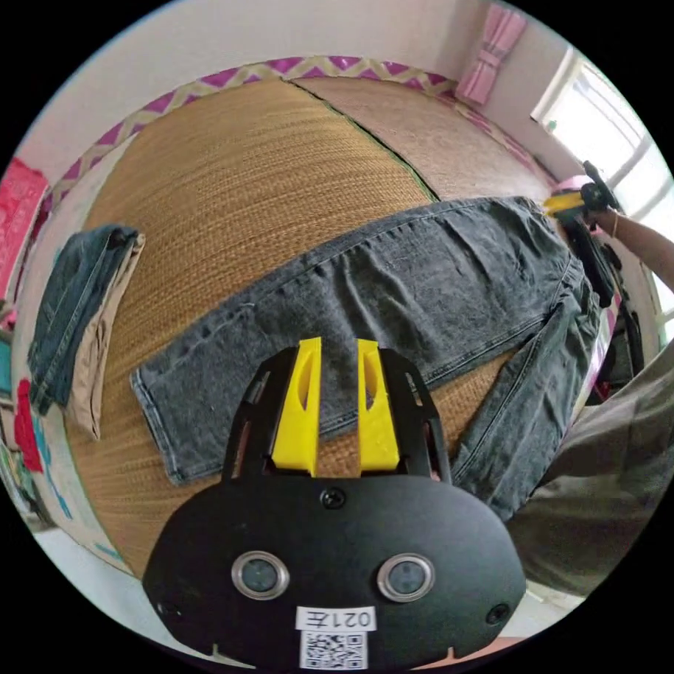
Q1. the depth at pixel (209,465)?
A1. 10.3 in

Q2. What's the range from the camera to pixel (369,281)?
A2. 13.7 in

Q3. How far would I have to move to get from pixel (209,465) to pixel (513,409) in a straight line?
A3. 22.9 in

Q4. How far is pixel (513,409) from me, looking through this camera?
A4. 12.7 in

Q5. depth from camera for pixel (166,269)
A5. 13.2 in

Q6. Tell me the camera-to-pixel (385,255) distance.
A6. 14.3 in

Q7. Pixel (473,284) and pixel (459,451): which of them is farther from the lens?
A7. pixel (473,284)

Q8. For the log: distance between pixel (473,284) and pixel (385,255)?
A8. 8.0 in

